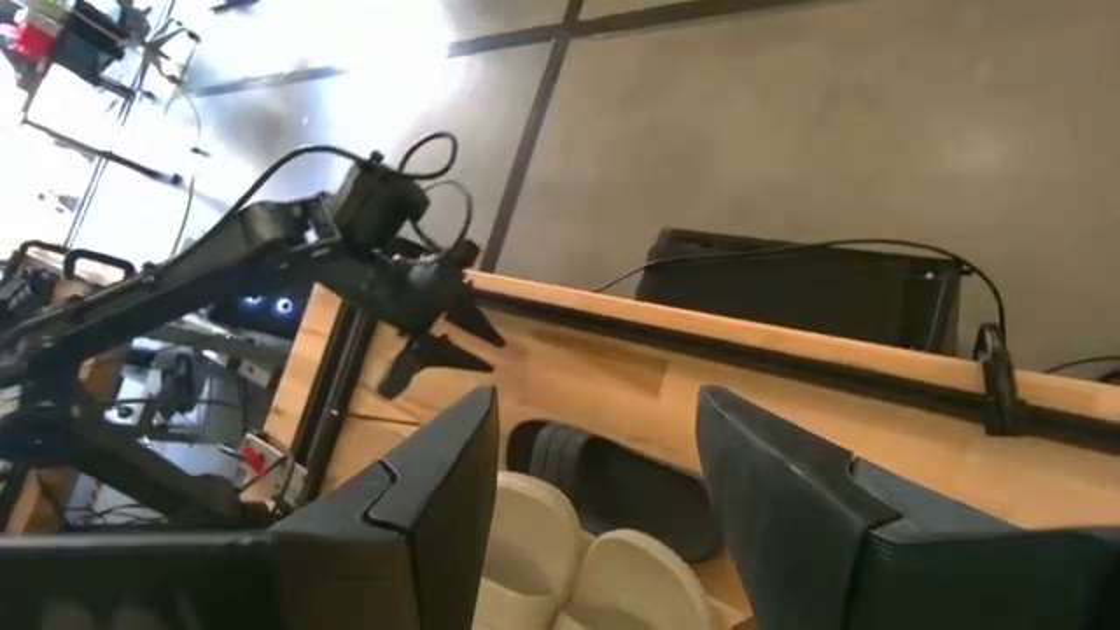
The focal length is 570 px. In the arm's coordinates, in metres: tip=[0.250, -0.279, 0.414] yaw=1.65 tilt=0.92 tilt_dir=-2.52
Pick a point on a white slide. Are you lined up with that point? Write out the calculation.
White slide: at (534, 548)
Spot straight below the gripper: (878, 509)
Error right in the image ≈ -0.159 m
Error up in the image ≈ -0.026 m
Image right, in the arm's axes = (cos(yaw), sin(yaw)) = (cos(1.65), sin(1.65)) = (-0.079, 0.997)
Image up, in the arm's axes = (-sin(yaw), cos(yaw)) = (-0.997, -0.079)
Move = error right × image right + error up × image up = -0.159 × (-0.079, 0.997) + (-0.026) × (-0.997, -0.079) = (0.038, -0.156) m
Goal = tip + move = (0.250, -0.279) + (0.038, -0.156) = (0.288, -0.435) m
Distance to move = √(0.038² + (-0.156)²) = 0.161 m
Lined up (within 0.02 m)? 0.161 ≥ 0.02, so no
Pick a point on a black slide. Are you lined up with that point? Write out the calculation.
Black slide: at (627, 490)
Spot straight below the gripper: (878, 509)
Error right in the image ≈ -0.200 m
Error up in the image ≈ 0.023 m
Image right, in the arm's axes = (cos(yaw), sin(yaw)) = (cos(1.65), sin(1.65)) = (-0.079, 0.997)
Image up, in the arm's axes = (-sin(yaw), cos(yaw)) = (-0.997, -0.079)
Move = error right × image right + error up × image up = -0.200 × (-0.079, 0.997) + 0.023 × (-0.997, -0.079) = (-0.007, -0.201) m
Goal = tip + move = (0.250, -0.279) + (-0.007, -0.201) = (0.243, -0.480) m
Distance to move = √((-0.007)² + (-0.201)²) = 0.201 m
Lined up (within 0.02 m)? 0.201 ≥ 0.02, so no
